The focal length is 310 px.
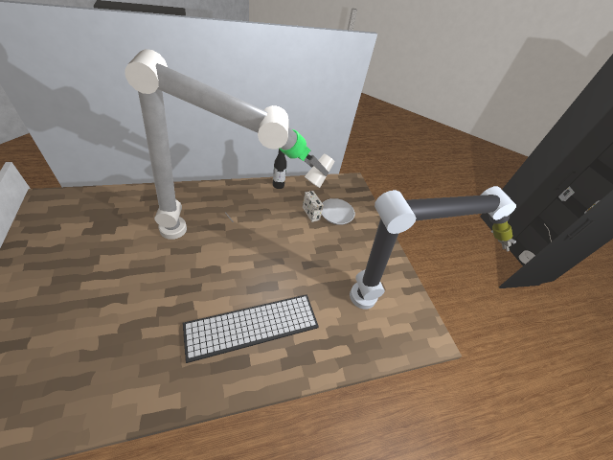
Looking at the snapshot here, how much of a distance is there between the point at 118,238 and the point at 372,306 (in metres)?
1.011

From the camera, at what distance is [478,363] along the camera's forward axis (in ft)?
5.711

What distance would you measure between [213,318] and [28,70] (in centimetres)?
122.0

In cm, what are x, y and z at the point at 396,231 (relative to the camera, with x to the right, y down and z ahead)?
(23.5, 0.4, 80.3)

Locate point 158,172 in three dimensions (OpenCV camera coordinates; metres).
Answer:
(-0.482, -0.189, 0.997)

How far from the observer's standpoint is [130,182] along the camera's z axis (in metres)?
1.691

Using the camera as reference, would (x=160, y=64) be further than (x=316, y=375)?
No

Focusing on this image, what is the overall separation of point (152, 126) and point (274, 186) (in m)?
0.698

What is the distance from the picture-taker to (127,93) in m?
1.349

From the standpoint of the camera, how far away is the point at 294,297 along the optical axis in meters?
1.116

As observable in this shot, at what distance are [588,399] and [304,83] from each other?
2296 mm

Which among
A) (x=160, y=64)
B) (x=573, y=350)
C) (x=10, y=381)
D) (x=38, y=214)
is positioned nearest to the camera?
(x=160, y=64)

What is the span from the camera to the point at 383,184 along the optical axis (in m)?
2.711

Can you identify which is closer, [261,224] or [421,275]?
[261,224]

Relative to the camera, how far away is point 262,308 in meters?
1.068

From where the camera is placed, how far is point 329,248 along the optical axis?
1.309m

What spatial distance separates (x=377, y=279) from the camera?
1020 millimetres
